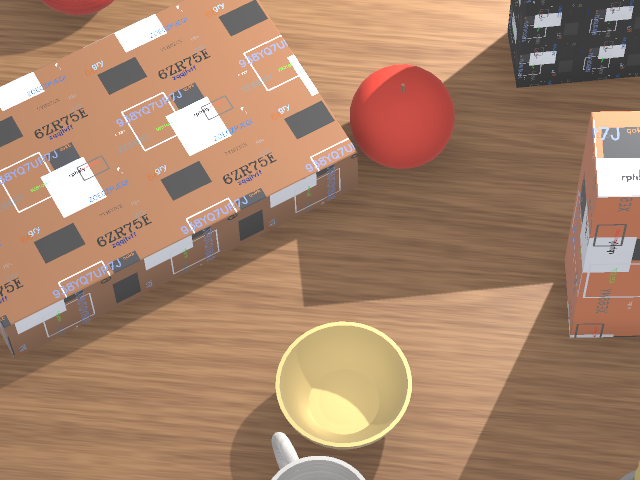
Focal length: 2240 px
Prompt: Give me the depth of the surface at (70, 94). Answer in a sentence.
Response: It's roughly 174 cm from the lens.

Prompt: Range to the surface at (267, 144)? Tell me briefly.
Response: Estimated at 171 cm.

Prompt: What is the Euclidean distance between the surface at (175, 60) and the bowl near (343, 385)? Tell me briefly.
Response: Roughly 29 cm in a straight line.

Prompt: Depth to the bowl near (343, 385), please. Answer in a sentence.
Response: It's roughly 168 cm from the lens.

